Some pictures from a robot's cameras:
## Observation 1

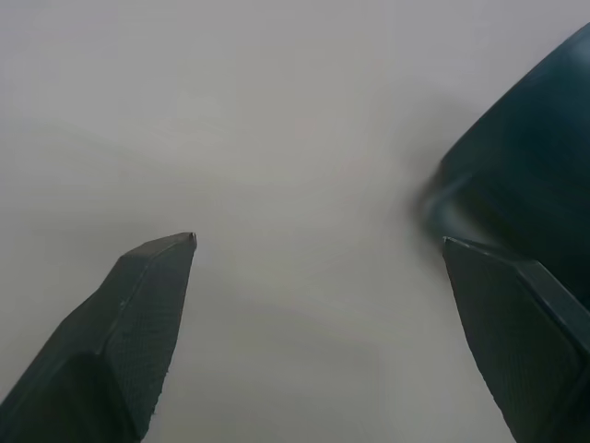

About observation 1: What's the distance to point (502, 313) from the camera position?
7.2 cm
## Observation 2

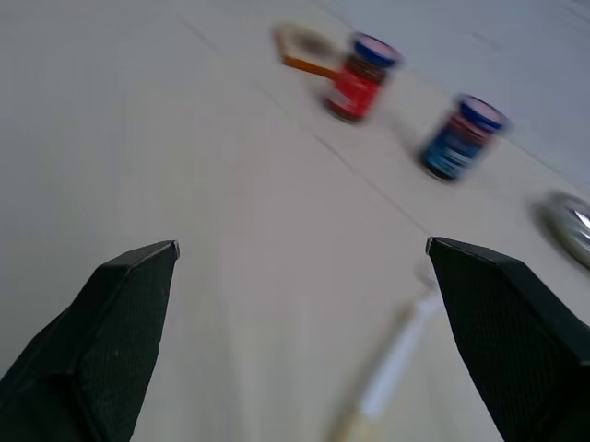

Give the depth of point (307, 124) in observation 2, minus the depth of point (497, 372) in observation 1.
33.4 cm
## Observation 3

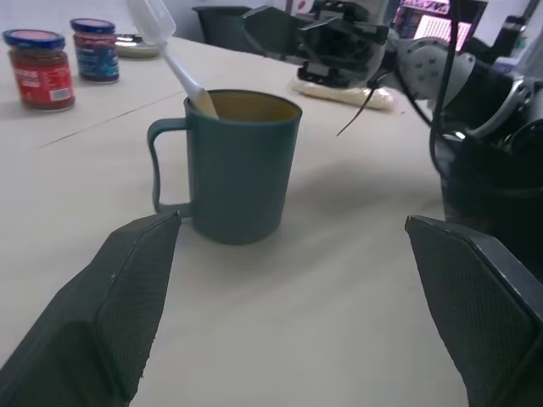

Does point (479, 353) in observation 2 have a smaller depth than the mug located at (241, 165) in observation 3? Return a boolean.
True
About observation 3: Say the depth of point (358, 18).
24.3 cm
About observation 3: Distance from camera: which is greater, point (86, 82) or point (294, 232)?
Point (86, 82)
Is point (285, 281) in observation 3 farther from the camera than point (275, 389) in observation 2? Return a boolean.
True
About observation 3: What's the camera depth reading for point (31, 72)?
36.2 cm
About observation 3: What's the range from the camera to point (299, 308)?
21.5 cm
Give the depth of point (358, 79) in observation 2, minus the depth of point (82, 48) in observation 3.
-6.7 cm
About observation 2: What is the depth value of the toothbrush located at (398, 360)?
21.2 cm
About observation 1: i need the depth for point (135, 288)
6.4 cm
